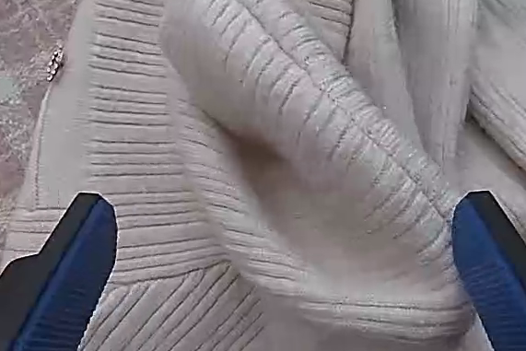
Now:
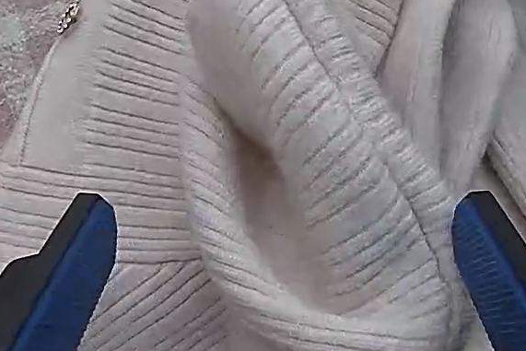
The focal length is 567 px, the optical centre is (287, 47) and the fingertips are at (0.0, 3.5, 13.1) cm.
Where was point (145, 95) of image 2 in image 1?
[139, 121]
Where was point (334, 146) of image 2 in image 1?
[312, 123]
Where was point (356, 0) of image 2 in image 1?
out of view
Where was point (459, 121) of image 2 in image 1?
[434, 87]
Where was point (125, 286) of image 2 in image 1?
[156, 301]
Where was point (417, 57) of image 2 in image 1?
[378, 39]
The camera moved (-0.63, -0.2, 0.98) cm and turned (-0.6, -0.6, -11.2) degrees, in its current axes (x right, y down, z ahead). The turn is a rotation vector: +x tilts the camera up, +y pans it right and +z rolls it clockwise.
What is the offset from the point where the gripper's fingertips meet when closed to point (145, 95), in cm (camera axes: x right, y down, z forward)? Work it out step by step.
Match in image 1: (139, 121)
Lens distortion: too large to triangulate
Depth: about 14.9 cm
Right of the camera = (x - centre x) * depth / focal length = (145 - 287) * 14.9 / 567 = -3.7 cm
Down from the camera = (y - centre y) * depth / focal length = (95 - 47) * 14.9 / 567 = 1.3 cm
From the fingertips = (right, down, depth) - fingertips = (-3.7, 1.3, 14.9) - (0.0, 3.5, 13.1) = (-3.7, -2.2, 1.8) cm
Between the fingers? no
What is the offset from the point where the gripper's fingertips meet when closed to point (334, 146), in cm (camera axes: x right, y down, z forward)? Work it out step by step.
Match in image 1: (312, 123)
Lens distortion: small
With the camera's turn undone = (312, 123) rotated by (0.6, 0.6, 11.2) degrees = (303, 121)
Parallax in x = 303 - 334 = -31 px
Pixels from centre = 303 - 287 = 16 px
Depth = (focal length * move right - pixels from centre * move ahead) / parallax = (567 * (-0.63) - 16 * 0.98) / (-31) = (-357.21 - 15.68) / (-31) = -372.89 / (-31) = 12.0 cm
Right of the camera = (x - centre x) * depth / focal length = (334 - 287) * 12.0 / 567 = 1.0 cm
Down from the camera = (y - centre y) * depth / focal length = (146 - 47) * 12.0 / 567 = 2.1 cm
From the fingertips = (right, down, depth) - fingertips = (1.0, 2.1, 12.0) - (0.0, 3.5, 13.1) = (1.0, -1.4, -1.1) cm
Between the fingers? maybe
